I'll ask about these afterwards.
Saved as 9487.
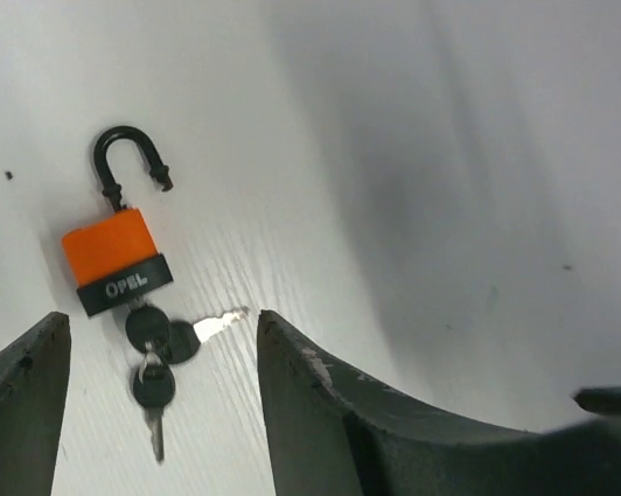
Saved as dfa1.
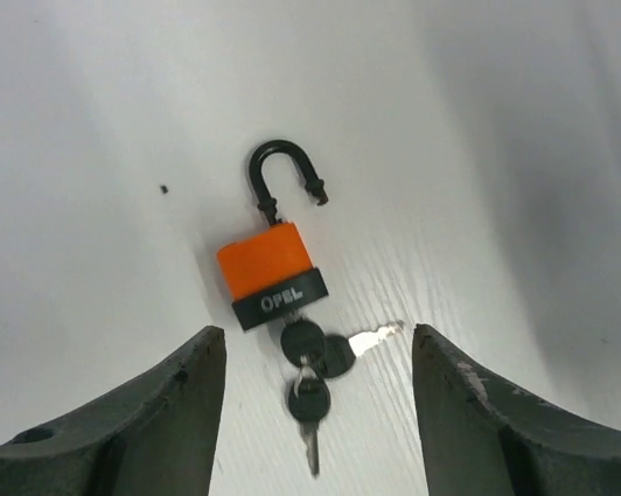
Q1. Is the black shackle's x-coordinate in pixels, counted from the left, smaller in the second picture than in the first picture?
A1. no

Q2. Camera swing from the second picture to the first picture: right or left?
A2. right

